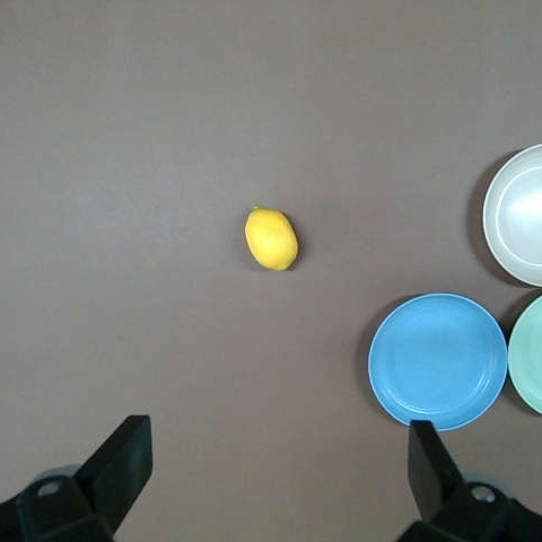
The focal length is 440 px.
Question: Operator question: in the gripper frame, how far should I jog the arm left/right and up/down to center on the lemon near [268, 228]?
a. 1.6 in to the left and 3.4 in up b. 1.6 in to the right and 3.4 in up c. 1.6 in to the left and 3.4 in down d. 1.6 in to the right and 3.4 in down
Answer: a.

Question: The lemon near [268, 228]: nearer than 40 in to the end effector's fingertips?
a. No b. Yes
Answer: b.

